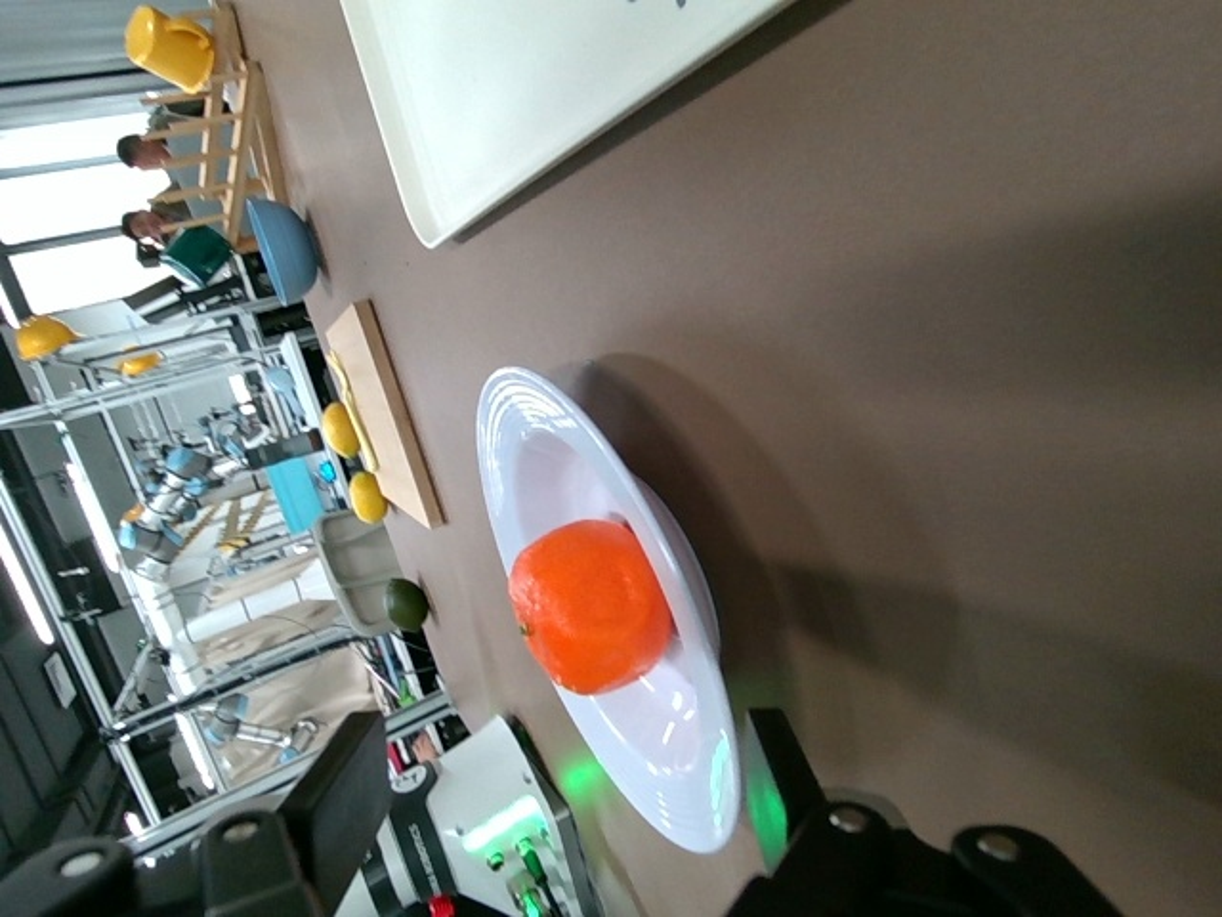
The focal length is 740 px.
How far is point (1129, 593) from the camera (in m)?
0.138
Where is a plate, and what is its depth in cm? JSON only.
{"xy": [659, 734], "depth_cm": 33.7}
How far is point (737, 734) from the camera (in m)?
0.302
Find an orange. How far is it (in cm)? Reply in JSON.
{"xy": [592, 610], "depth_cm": 29.3}
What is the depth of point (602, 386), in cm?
31.4
